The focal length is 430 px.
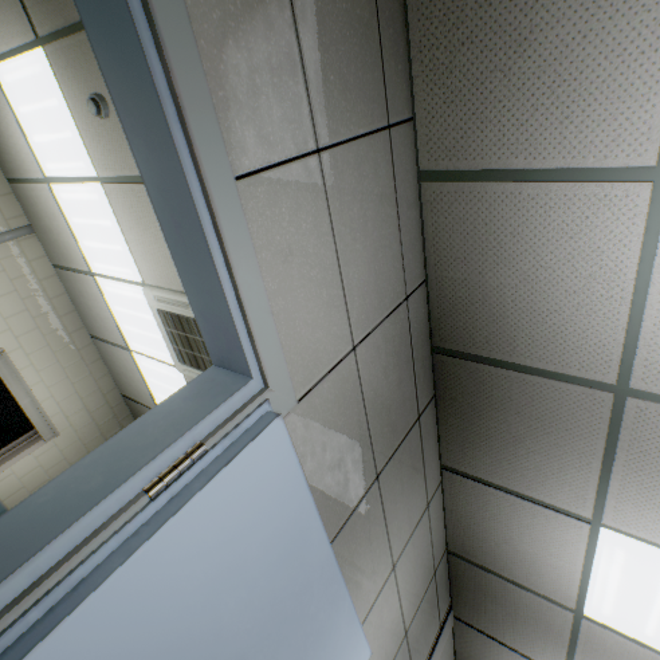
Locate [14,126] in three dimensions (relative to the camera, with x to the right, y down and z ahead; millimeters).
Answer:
(-2935, -1913, 4223)

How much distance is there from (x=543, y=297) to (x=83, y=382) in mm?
5986

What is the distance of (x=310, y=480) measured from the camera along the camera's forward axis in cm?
178

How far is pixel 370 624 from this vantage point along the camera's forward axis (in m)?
2.54

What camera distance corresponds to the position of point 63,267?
5.32 m

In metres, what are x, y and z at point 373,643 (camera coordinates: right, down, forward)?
(0.27, 1.87, 2.63)

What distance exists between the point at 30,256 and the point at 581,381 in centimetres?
584

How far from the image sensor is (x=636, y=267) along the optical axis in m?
1.64

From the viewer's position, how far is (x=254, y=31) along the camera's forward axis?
3.84 feet

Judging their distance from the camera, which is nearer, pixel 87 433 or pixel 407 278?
pixel 407 278

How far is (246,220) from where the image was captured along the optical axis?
1.24 meters

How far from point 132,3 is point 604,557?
3.35m

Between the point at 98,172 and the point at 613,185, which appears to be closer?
the point at 613,185

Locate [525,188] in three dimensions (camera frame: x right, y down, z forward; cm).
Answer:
(84, -61, 175)

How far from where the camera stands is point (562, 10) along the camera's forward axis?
1.38m

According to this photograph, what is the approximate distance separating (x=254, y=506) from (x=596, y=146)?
175 cm

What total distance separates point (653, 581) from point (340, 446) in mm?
2121

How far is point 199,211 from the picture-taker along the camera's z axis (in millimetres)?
1142

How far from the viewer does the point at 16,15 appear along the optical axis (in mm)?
3301

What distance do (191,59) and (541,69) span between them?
1.26 m

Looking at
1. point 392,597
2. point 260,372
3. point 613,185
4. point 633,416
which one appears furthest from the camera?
point 392,597

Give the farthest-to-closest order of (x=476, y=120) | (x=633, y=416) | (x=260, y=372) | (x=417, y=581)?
(x=417, y=581), (x=633, y=416), (x=476, y=120), (x=260, y=372)

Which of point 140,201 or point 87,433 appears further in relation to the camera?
point 87,433
